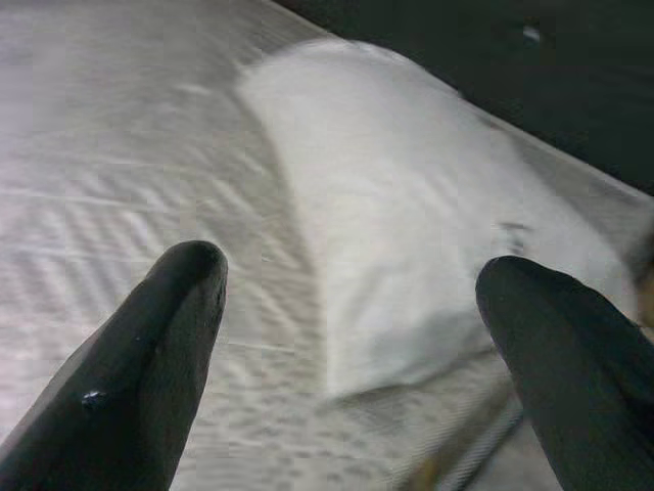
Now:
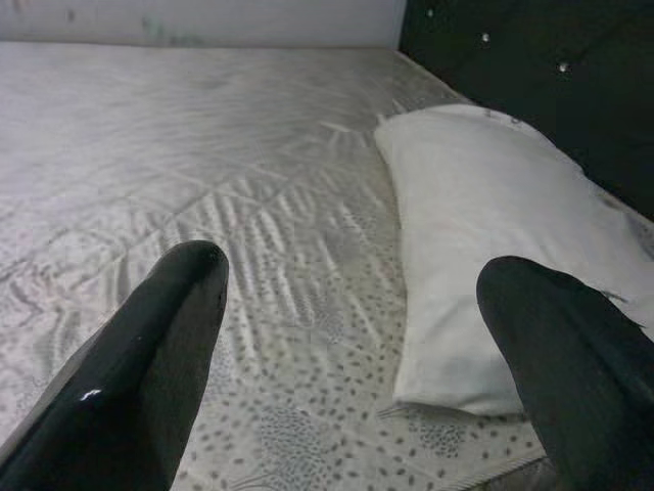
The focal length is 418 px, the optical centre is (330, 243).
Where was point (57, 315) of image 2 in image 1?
out of view
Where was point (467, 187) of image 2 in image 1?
[353, 139]
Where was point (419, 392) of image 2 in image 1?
[354, 381]
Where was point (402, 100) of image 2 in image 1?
[261, 45]
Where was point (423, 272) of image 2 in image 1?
[327, 247]
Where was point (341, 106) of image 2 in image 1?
[193, 63]
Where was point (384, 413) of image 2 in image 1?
[322, 411]
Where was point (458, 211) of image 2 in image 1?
[349, 169]
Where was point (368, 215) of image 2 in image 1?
[252, 187]
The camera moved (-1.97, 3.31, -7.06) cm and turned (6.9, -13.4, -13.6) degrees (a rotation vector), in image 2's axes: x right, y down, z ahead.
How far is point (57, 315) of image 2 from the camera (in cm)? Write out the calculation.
In image 1: out of view, so can't triangulate
Depth by eye ≈ 49.8 cm
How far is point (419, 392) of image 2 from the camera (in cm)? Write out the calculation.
In image 1: (354, 381)
Lens distortion: small
With the camera's turn undone = (354, 381) rotated by (-6.9, 13.4, 13.6) degrees = (415, 459)
Parallax in y = 459 - 392 = 67 px
Pixels from centre = 459 - 243 = 216 px
Depth = (focal length * move down - pixels from centre * move ahead) / parallax = (418 * 3.31 - 216 * (-7.06)) / 67 = (1383.58 - (-1524.96)) / 67 = 2908.54 / 67 = 43.4 cm
